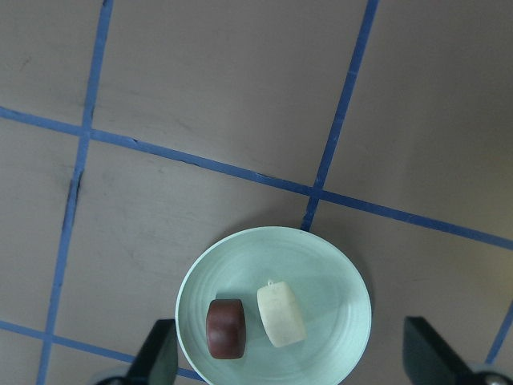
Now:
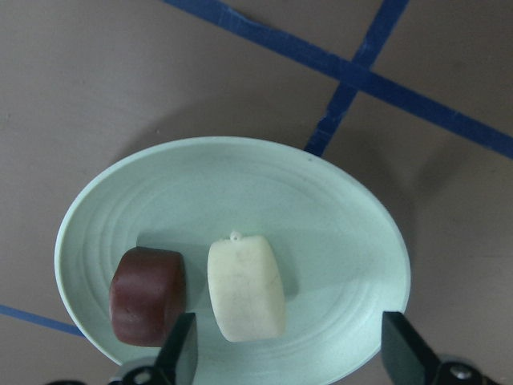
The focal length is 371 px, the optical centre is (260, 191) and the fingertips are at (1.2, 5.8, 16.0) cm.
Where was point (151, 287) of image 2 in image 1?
[228, 318]
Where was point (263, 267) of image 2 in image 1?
[287, 294]
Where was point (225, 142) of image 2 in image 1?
[259, 230]
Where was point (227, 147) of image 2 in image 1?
[260, 233]
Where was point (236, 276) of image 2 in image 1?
[273, 300]
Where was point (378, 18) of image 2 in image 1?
[320, 168]
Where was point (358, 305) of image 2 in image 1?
[348, 322]
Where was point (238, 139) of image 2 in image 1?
[265, 227]
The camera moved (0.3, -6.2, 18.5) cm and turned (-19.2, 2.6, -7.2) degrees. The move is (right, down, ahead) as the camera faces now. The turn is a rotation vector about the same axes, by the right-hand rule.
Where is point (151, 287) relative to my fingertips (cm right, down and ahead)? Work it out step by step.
Match in image 1: (228, 318)
Lens distortion: small
Corrected for the turn = (228, 318) rotated by (19.2, -2.6, 7.2) degrees = (206, 184)
Disparity in y = 184 - 287 = -103 px
Pixels from centre = 184 - 191 = -7 px
Depth = (focal length · move down - pixels from centre · move ahead) / disparity = (371 · (-6.2) - (-7) · 18.5) / (-103) = (-2300.2 - (-129.5)) / (-103) = -2170.7 / (-103) = 21.1 cm
Right of the camera = (x - centre x) · depth / focal length = (151 - 260) · 21.1 / 371 = -6.2 cm
Down from the camera = (y - centre y) · depth / focal length = (287 - 191) · 21.1 / 371 = 5.5 cm
Offset = (right, down, depth) - fingertips = (-6.2, 5.5, 21.1) - (1.2, 5.8, 16.0) = (-7.4, -0.3, 5.1) cm
Between the fingers? no
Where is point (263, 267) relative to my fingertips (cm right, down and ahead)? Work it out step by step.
Match in image 1: (287, 294)
Lens distortion: small
Corrected for the turn = (287, 294) rotated by (19.2, -2.6, 7.2) degrees = (264, 169)
Disparity in y = 169 - 267 = -98 px
Pixels from centre = 169 - 191 = -22 px
Depth = (focal length · move down - pixels from centre · move ahead) / disparity = (371 · (-6.2) - (-22) · 18.5) / (-98) = (-2300.2 - (-407)) / (-98) = -1893.2 / (-98) = 19.3 cm
Right of the camera = (x - centre x) · depth / focal length = (263 - 260) · 19.3 / 371 = 0.2 cm
Down from the camera = (y - centre y) · depth / focal length = (267 - 191) · 19.3 / 371 = 4.0 cm
Offset = (right, down, depth) - fingertips = (0.2, 4.0, 19.3) - (1.2, 5.8, 16.0) = (-1.0, -1.8, 3.3) cm
Between the fingers? no
